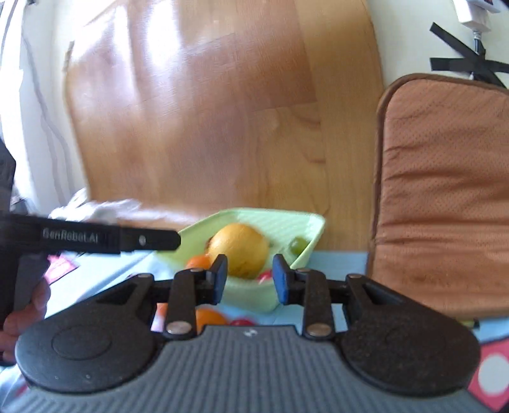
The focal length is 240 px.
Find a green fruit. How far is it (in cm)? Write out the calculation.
Pixel: (298, 244)
Edges: (291, 253), (304, 237)
Span in pixels = √((304 − 291)² + (253 − 237)²) = 21 px
Physical span ≈ 2.7 cm
Distance from the camera = focal length × physical span / span in pixels = 240 × 2.7 / 21 = 30.9 cm
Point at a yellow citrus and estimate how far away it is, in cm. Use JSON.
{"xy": [240, 249], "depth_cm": 24.3}
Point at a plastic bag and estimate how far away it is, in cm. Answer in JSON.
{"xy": [95, 206], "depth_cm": 43.3}
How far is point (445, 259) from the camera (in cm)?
20.6
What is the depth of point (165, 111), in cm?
37.4
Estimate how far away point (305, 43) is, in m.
0.234
